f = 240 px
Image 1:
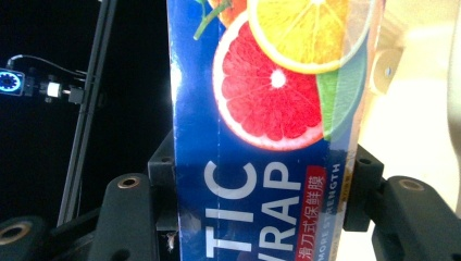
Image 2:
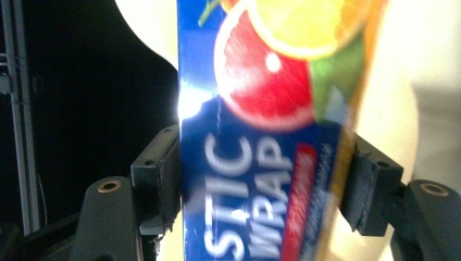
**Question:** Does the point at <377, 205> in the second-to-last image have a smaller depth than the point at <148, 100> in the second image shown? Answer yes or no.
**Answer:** Yes

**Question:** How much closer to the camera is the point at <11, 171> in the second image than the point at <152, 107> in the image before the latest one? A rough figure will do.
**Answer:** 0.22m

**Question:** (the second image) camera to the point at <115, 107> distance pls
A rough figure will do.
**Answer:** 0.85m

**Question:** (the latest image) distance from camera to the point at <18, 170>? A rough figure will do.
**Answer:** 0.69m

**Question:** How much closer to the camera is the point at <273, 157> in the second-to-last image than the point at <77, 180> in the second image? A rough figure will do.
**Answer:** 0.76m

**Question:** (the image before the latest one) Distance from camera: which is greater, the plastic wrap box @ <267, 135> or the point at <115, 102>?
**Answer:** The point at <115, 102>

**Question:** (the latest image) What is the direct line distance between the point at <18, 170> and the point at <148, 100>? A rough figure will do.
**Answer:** 0.43m

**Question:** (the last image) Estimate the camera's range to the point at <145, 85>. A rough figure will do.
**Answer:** 0.85m

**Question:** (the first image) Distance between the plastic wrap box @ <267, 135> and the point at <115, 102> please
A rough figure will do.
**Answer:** 0.86m

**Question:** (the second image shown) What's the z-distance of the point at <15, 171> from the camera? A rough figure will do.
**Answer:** 0.69m

